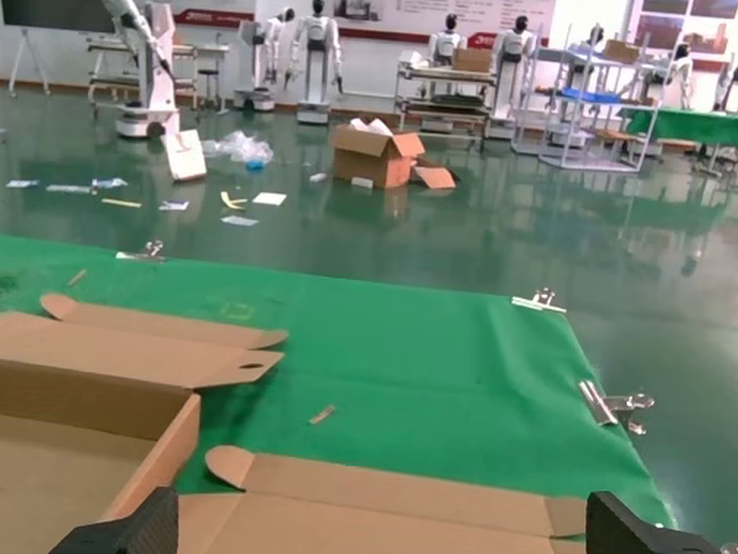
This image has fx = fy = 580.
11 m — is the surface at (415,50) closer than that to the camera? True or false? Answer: true
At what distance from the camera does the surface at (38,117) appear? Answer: 5.87 m
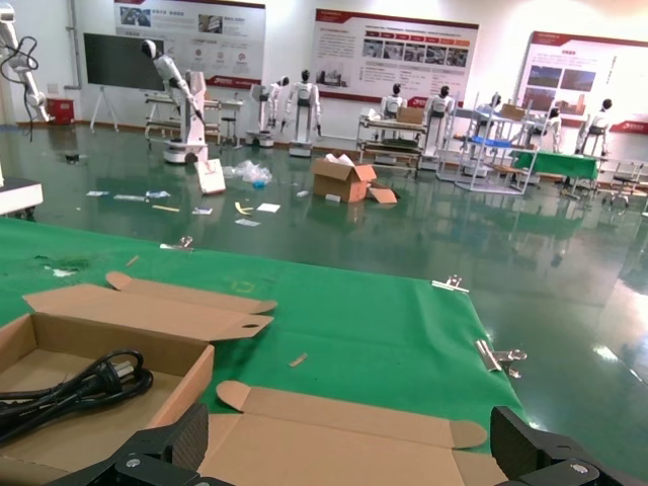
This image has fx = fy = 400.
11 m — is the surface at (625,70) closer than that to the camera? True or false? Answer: true
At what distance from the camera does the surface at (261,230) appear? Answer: 3.38 m
